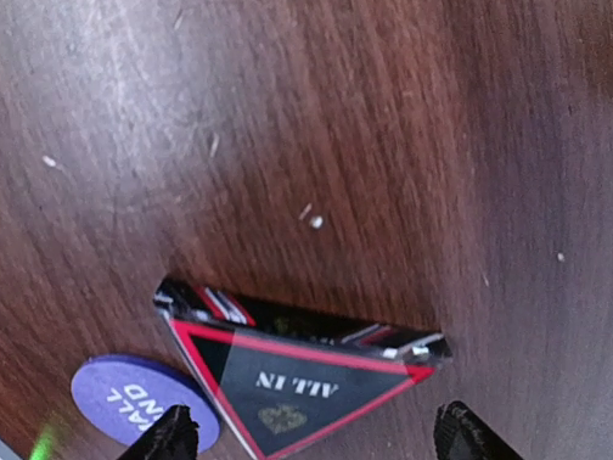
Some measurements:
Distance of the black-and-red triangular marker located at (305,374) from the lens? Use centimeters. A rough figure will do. About 9cm from the camera.
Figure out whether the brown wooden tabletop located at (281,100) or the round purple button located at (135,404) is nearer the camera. The brown wooden tabletop is closer.
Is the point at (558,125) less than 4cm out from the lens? Nope.
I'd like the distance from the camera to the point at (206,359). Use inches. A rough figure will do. That's 4in.
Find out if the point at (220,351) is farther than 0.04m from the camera Yep.
